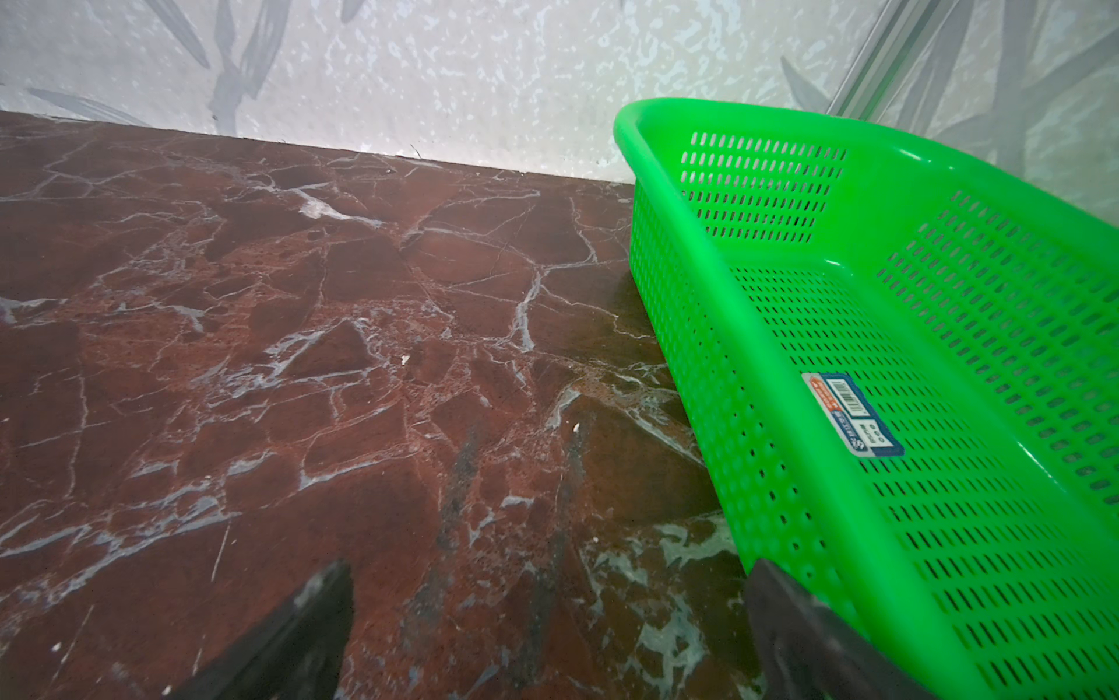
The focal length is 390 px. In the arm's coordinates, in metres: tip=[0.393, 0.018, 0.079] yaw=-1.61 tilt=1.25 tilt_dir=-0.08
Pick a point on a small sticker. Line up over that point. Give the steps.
Small sticker: at (860, 426)
Going straight down, the gripper lands at: (517, 645)
Error right in the image ≈ 0.191 m
Error up in the image ≈ 0.098 m
Image right, in the arm's axes = (cos(yaw), sin(yaw)) = (cos(-1.61), sin(-1.61)) = (-0.039, -0.999)
Image up, in the arm's axes = (-sin(yaw), cos(yaw)) = (0.999, -0.039)
Move = error right × image right + error up × image up = 0.191 × (-0.039, -0.999) + 0.098 × (0.999, -0.039) = (0.090, -0.195) m
Goal = tip + move = (0.393, 0.018) + (0.090, -0.195) = (0.483, -0.177) m
Distance to move = √(0.090² + (-0.195)²) = 0.215 m
Lined up before moving (within 0.02 m)? 0.215 ≥ 0.02, so no
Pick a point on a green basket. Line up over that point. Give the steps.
Green basket: at (837, 251)
Going straight down, the gripper lands at: (517, 645)
Error right in the image ≈ 0.258 m
Error up in the image ≈ 0.256 m
Image right, in the arm's axes = (cos(yaw), sin(yaw)) = (cos(-1.61), sin(-1.61)) = (-0.039, -0.999)
Image up, in the arm's axes = (-sin(yaw), cos(yaw)) = (0.999, -0.039)
Move = error right × image right + error up × image up = 0.258 × (-0.039, -0.999) + 0.256 × (0.999, -0.039) = (0.246, -0.268) m
Goal = tip + move = (0.393, 0.018) + (0.246, -0.268) = (0.639, -0.250) m
Distance to move = √(0.246² + (-0.268)²) = 0.364 m
Lined up before moving (within 0.02 m)? 0.364 ≥ 0.02, so no
